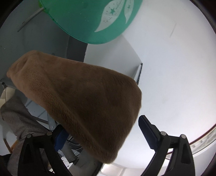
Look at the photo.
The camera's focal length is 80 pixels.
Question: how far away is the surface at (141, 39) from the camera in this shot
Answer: Around 33.4cm.

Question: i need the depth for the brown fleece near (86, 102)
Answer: The brown fleece near (86, 102) sits about 9.0cm away.

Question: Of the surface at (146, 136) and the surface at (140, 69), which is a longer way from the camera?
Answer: The surface at (140, 69) sits farther back.

